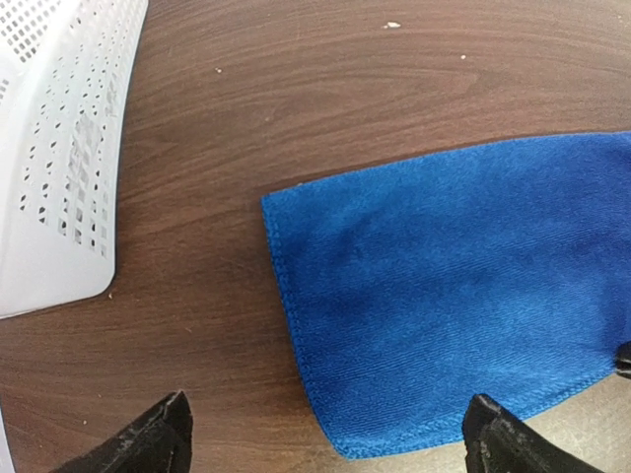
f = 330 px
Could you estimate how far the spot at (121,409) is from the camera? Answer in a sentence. From the lens, the spot at (121,409) is about 15.3 cm away.
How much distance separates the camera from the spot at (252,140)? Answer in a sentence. In this image, the depth of the spot at (252,140) is roughly 18.3 cm.
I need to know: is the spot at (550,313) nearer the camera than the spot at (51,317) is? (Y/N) Y.
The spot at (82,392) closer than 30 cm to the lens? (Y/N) Y.
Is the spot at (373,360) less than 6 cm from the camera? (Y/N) N.
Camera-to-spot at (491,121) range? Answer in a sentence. The spot at (491,121) is at a depth of 17.4 cm.
